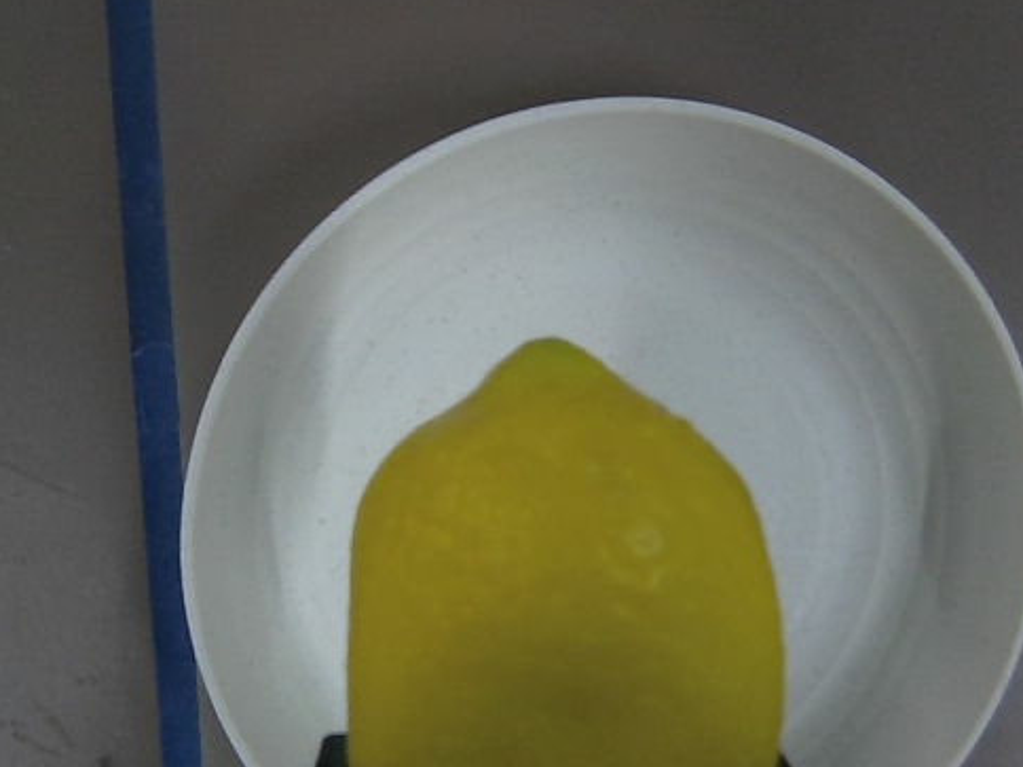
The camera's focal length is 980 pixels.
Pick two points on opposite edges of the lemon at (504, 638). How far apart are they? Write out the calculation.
Actual span ≈ 5.6 cm
Opposite edges: (349, 638), (780, 638)
Apparent span = 780 − 349 = 431 px
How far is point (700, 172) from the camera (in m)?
0.222
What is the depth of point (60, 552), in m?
0.239
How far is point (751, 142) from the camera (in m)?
0.213
